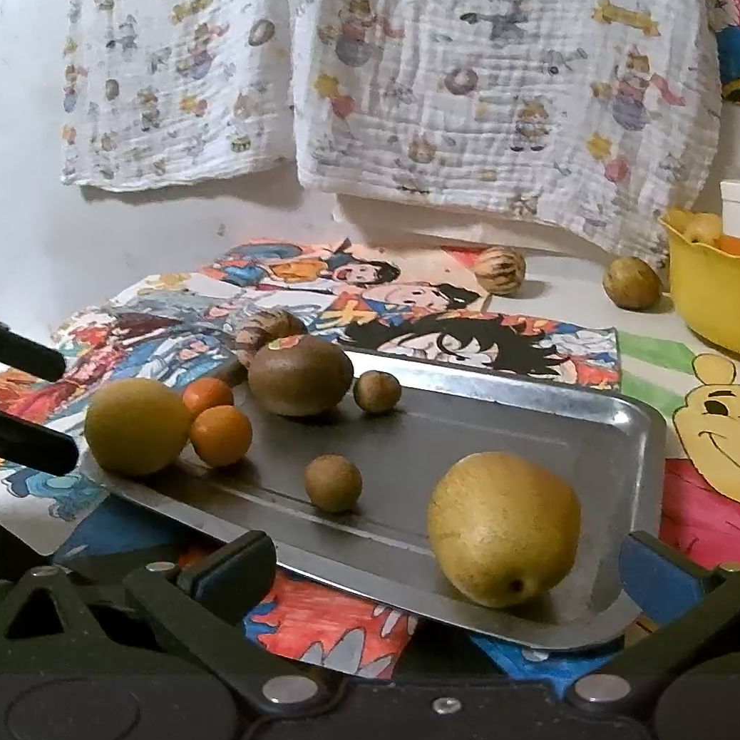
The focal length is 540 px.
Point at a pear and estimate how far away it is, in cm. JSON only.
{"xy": [502, 522], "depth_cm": 16.5}
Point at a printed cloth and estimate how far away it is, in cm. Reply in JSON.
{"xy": [470, 62], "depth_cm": 48.4}
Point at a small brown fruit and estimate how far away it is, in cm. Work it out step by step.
Location: (332, 480)
Edges: (304, 483), (362, 483)
Span in pixels = 362 − 304 = 58 px
True span ≈ 2.7 cm
Distance = focal length × true span / span in pixels = 540 × 2.7 / 58 = 25.1 cm
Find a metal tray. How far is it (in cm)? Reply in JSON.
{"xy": [602, 442], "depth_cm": 30.1}
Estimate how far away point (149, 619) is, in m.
0.070
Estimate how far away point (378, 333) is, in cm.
45.0
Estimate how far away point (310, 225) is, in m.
0.656
